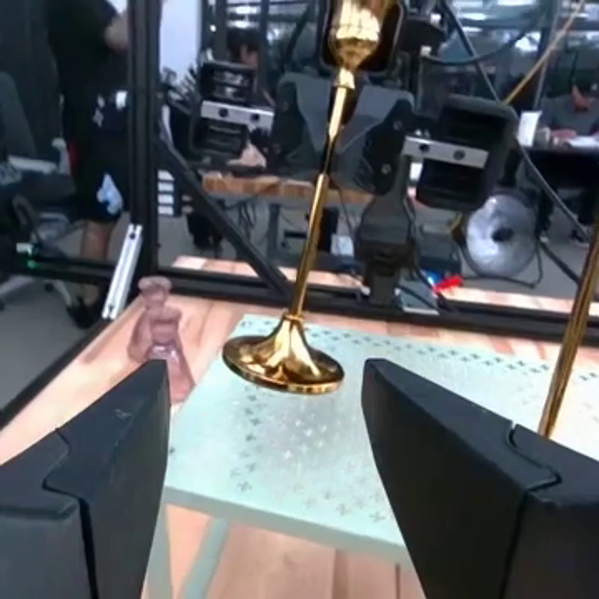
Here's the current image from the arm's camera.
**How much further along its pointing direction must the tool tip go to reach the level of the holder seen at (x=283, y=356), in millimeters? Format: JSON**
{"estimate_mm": 157}

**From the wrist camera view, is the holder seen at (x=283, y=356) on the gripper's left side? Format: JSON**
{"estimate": false}

